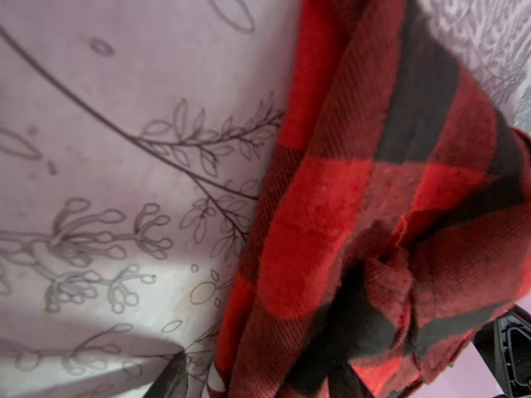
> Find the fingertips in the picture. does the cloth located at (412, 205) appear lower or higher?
higher
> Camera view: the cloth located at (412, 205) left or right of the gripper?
right
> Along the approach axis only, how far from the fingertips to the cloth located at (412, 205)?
approx. 15 mm
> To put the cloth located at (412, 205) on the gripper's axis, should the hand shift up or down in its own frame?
up
